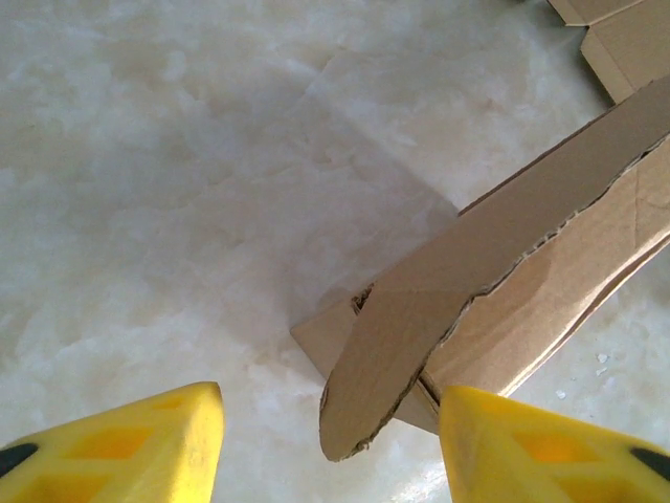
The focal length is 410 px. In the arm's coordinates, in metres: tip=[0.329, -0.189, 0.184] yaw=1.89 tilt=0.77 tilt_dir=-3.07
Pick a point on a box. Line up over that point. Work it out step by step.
Box: pixel (568, 198)
Where the gripper would land: (265, 385)
Offset right in the picture ≈ 0.060 m
Offset up in the picture ≈ 0.052 m
Picture right, in the arm's axes = (cos(yaw), sin(yaw)) = (cos(1.89), sin(1.89)) = (-0.314, 0.949)
Picture up, in the arm's axes = (-sin(yaw), cos(yaw)) = (-0.949, -0.314)
Move = offset right * picture right + offset up * picture up = 0.060 * (-0.314, 0.949) + 0.052 * (-0.949, -0.314) = (-0.068, 0.041) m
Goal = tip + move = (0.329, -0.189) + (-0.068, 0.041) = (0.261, -0.148) m
Distance to move = sqrt((-0.068)^2 + 0.041^2) = 0.079 m
Lined up already (within 0.02 m)? 0.079 >= 0.02, so no
